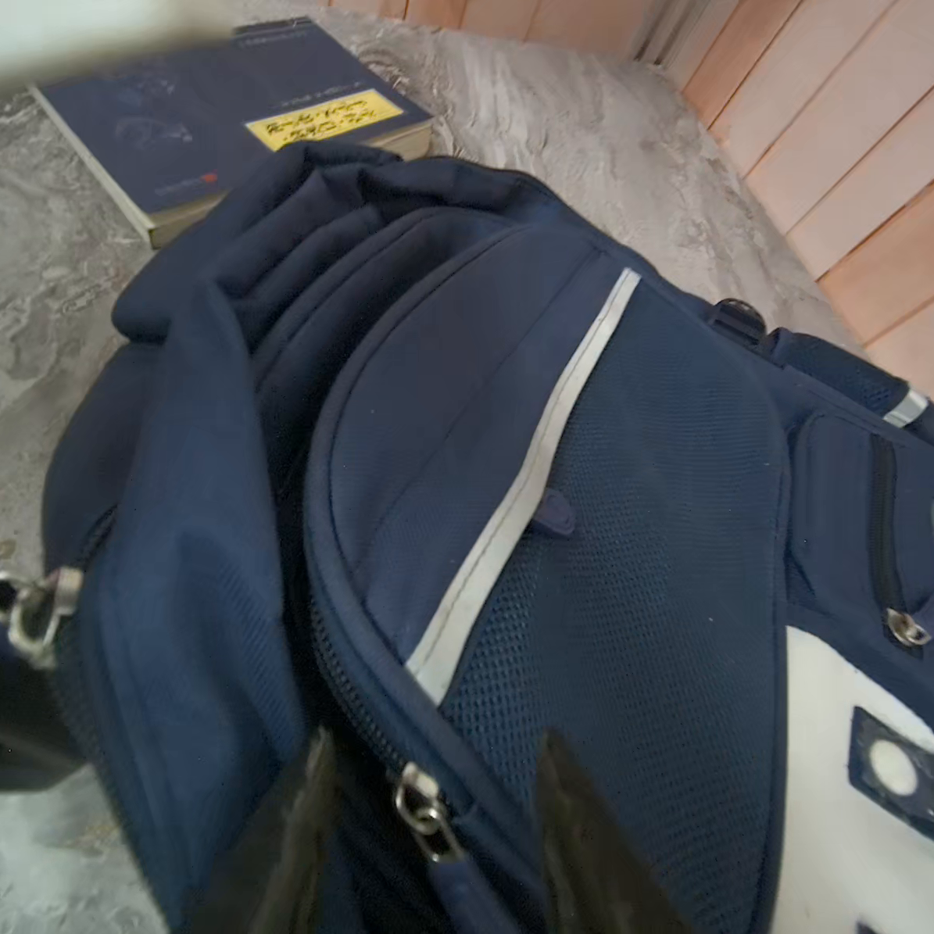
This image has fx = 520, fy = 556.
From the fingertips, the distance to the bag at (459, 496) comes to 5 centimeters.
